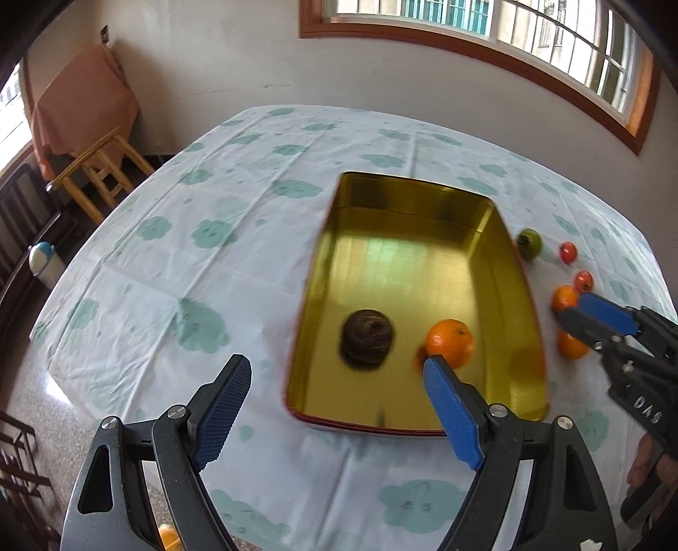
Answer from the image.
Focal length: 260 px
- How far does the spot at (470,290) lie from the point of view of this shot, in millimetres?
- Roughly 231 mm.
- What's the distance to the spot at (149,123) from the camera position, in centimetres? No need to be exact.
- Close to 128 cm.
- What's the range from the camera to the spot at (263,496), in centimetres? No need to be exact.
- I'd say 13 cm.
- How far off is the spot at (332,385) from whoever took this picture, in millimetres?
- Around 179 mm.
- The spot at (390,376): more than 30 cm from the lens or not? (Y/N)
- N
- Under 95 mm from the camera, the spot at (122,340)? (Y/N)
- N
